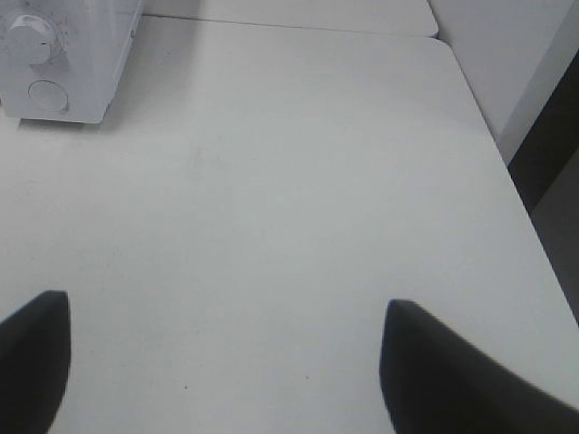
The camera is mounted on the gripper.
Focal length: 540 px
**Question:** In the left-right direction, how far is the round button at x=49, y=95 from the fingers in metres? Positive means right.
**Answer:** -0.159

